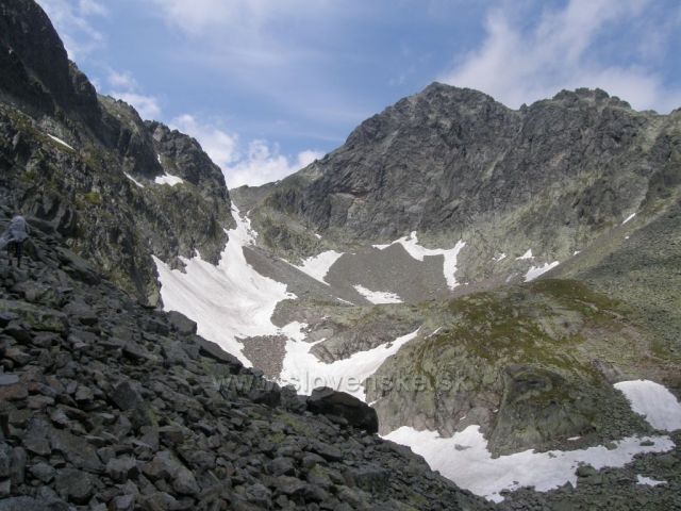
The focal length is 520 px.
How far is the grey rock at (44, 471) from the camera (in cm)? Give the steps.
Opposite edges: (31, 465), (54, 477)
Real span: about 36.1 cm
Apparent span = sqrt((54 - 31)^2 + (477 - 465)^2) = 26 px
Distance from the camera = focal length * real span / apparent span = 520 * 36.1 / 26 = 722.0 cm
